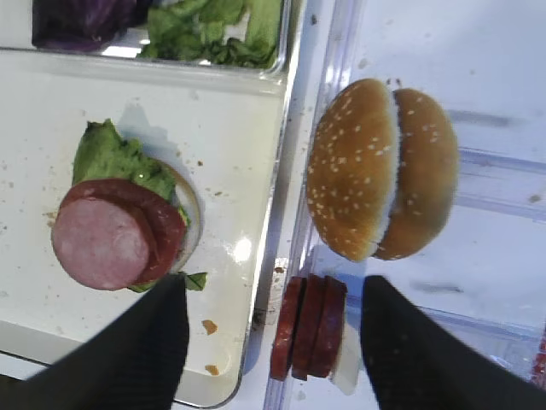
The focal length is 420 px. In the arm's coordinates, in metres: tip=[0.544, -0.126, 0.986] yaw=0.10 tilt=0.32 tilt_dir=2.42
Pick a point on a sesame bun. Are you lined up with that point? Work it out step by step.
Sesame bun: pixel (353, 160)
Going straight down, the gripper lands at: (316, 226)
Gap right in the image ≈ 0.019 m
Gap up in the image ≈ 0.037 m
Image right, in the arm's axes = (cos(yaw), sin(yaw)) = (cos(0.10), sin(0.10)) = (0.995, 0.100)
Image up, in the arm's axes = (-sin(yaw), cos(yaw)) = (-0.100, 0.995)
Move = gap right · image right + gap up · image up = 0.019 · (0.995, 0.100) + 0.037 · (-0.100, 0.995) = (0.015, 0.039) m
New position = tip + move = (0.544, -0.126) + (0.015, 0.039) = (0.559, -0.087) m
Length of the move = √(0.015² + 0.039²) = 0.042 m
Lined up (within 0.02 m)? 0.042 ≥ 0.02, so no
